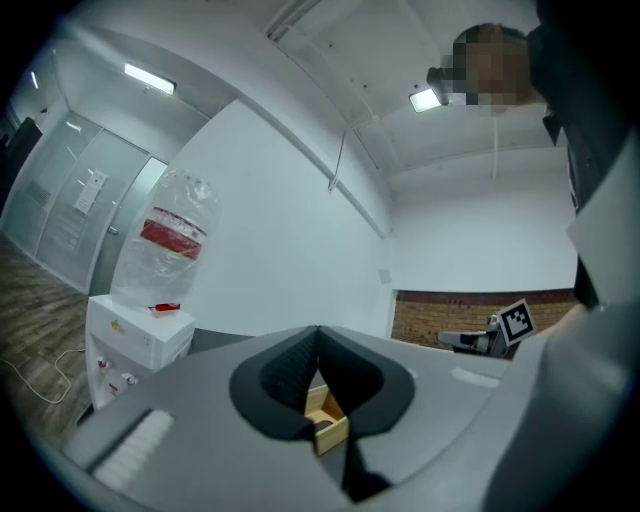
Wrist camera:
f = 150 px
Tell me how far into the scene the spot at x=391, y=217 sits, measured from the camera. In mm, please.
2173 millimeters

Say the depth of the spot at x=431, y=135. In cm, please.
133.8 centimeters

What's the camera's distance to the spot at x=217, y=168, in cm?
63.8 centimeters

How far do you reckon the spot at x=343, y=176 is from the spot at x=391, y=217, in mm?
1250 millimeters

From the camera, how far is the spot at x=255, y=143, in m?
0.784 meters

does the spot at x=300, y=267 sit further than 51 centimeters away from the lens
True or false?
true

